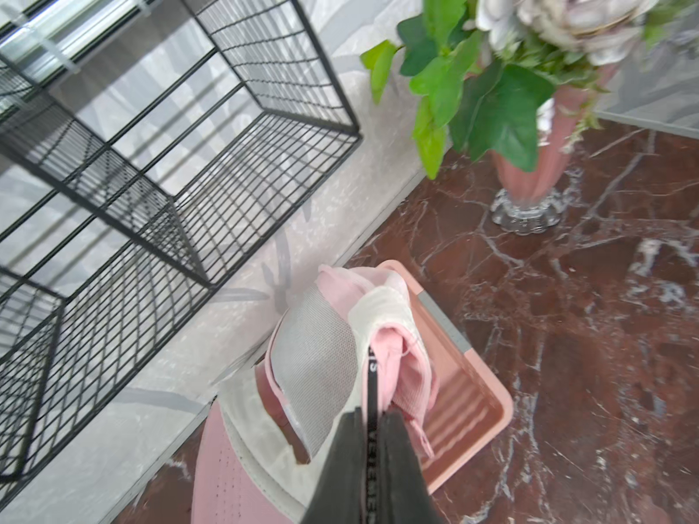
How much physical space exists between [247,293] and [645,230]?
21.57 inches

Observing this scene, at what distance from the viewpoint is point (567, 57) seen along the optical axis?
0.575 ft

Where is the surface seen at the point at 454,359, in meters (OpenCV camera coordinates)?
(0.131, 0.113, 0.356)

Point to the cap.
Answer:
[317, 359]

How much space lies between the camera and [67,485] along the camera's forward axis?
1.440 feet

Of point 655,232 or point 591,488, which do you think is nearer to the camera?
point 591,488

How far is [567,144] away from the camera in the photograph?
0.653 feet

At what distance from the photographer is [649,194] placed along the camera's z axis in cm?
35.4

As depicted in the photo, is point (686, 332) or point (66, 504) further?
point (66, 504)

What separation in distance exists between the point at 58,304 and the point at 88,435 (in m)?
0.250

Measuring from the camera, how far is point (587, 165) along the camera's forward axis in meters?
0.408

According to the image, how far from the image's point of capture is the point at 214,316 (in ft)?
1.496

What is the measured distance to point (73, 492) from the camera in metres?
0.449

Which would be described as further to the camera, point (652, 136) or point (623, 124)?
point (623, 124)

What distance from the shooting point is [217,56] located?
0.305 metres

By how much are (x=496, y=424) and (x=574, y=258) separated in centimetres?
23.9

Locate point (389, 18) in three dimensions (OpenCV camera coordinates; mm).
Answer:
(57, -316, 403)

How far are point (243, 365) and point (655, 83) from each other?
30.80 inches
